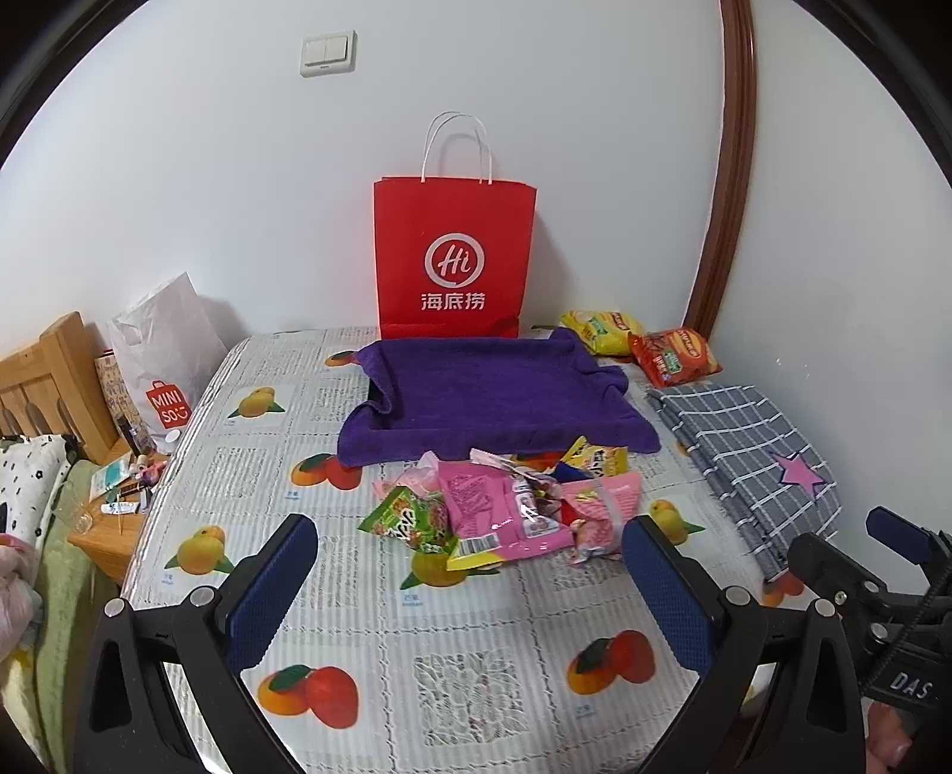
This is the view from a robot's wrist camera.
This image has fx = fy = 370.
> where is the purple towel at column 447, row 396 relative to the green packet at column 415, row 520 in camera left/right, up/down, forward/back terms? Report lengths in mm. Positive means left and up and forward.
[-16, +112, +197]
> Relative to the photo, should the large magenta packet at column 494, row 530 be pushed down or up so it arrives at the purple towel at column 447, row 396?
up
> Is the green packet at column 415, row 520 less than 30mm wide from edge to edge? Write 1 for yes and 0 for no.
0
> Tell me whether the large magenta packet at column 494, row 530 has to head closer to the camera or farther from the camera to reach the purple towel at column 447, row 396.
farther
